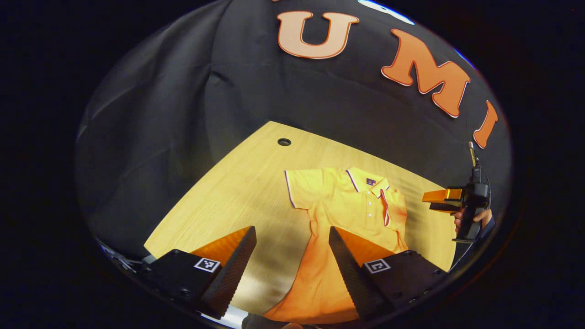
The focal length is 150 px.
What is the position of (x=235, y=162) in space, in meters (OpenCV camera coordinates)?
(-0.179, -0.021, 0.436)

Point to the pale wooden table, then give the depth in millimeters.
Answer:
(237, 192), 360 millimeters

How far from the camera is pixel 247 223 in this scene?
0.301 metres

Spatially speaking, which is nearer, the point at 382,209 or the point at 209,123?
the point at 382,209

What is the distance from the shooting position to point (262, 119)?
68.8cm

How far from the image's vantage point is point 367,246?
97mm

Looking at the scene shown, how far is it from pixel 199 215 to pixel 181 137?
53.0 centimetres

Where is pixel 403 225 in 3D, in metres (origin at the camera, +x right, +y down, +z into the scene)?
(0.348, 0.203, 0.322)

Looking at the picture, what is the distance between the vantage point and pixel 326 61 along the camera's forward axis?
402 millimetres

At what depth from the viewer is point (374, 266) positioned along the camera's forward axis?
62mm

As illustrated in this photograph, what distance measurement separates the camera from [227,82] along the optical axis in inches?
21.03

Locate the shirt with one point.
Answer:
(341,214)

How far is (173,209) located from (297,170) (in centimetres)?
38.9

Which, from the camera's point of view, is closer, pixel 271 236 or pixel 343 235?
pixel 343 235

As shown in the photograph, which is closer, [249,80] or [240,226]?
[240,226]

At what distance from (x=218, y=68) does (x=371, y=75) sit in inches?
26.27

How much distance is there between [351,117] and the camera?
53.7 centimetres

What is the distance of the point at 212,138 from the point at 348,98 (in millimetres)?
745

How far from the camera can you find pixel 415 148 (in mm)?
477
